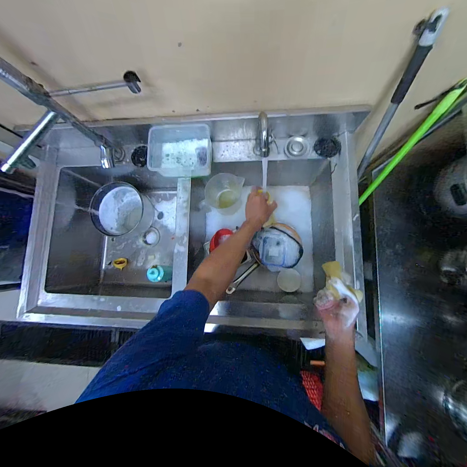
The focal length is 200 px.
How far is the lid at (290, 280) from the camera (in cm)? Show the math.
Edge pixels: (276, 280), (301, 280)
True size ≈ 10.9 cm
Size in the image = 301 − 276 = 25 px
Distance from the camera = focal length × true size ÷ size in the image = 200 × 10.9 ÷ 25 = 87.2 cm
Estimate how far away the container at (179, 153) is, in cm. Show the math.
Edge pixels: (147, 151), (211, 151)
True size ≈ 22.8 cm
Size in the image = 211 − 147 = 64 px
Distance from the camera = focal length × true size ÷ size in the image = 200 × 22.8 ÷ 64 = 71.2 cm
